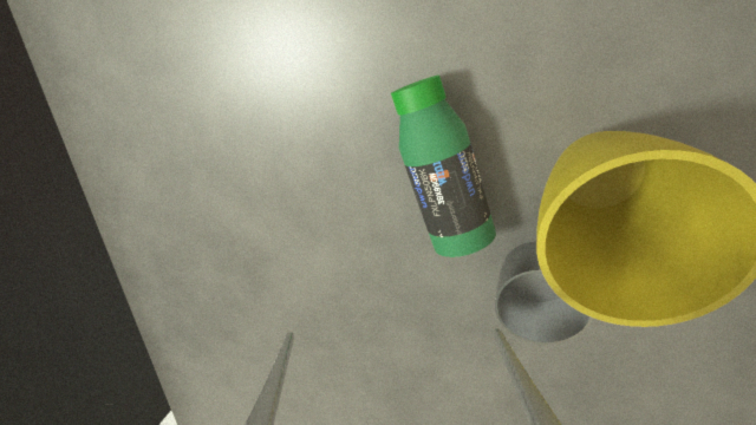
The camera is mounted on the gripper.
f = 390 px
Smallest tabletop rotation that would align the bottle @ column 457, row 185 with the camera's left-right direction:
69 deg
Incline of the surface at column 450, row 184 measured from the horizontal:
19 deg
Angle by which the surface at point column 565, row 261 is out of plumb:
8 deg
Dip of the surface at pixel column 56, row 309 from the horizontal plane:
90 deg
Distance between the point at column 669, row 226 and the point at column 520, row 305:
11.0 centimeters
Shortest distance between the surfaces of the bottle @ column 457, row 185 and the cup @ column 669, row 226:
3.4 centimeters
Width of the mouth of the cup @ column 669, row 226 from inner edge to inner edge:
7.6 centimeters
